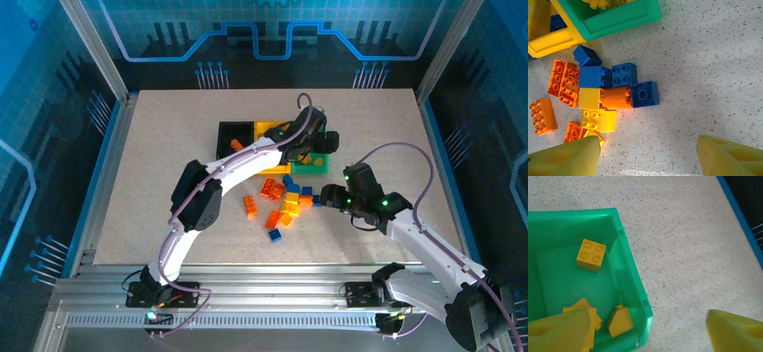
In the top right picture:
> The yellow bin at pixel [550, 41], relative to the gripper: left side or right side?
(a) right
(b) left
(b) left
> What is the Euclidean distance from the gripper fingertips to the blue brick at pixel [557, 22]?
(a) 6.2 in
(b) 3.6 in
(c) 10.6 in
(c) 10.6 in
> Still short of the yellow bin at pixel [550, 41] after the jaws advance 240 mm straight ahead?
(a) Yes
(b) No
(b) No
